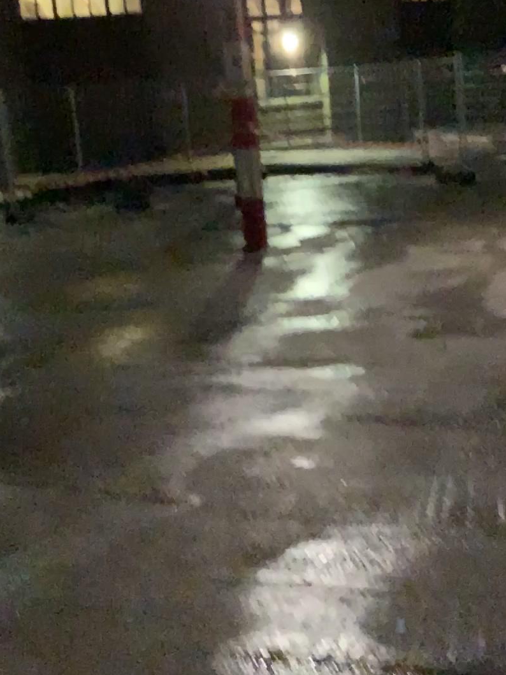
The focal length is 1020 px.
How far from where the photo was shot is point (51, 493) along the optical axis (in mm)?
3938

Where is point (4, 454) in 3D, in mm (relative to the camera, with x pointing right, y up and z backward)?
(-1051, -496, -4457)

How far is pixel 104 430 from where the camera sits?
4660mm

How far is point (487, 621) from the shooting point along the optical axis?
8.88 ft

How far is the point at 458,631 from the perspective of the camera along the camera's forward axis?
2674 mm

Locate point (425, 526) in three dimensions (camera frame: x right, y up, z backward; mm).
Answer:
(562, -617, -3342)

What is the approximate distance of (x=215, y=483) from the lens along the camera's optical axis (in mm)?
3884

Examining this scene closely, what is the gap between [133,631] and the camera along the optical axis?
2.85m

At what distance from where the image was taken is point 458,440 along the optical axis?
13.6 feet

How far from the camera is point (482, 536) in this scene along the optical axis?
323 cm

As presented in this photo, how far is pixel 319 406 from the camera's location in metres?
4.72
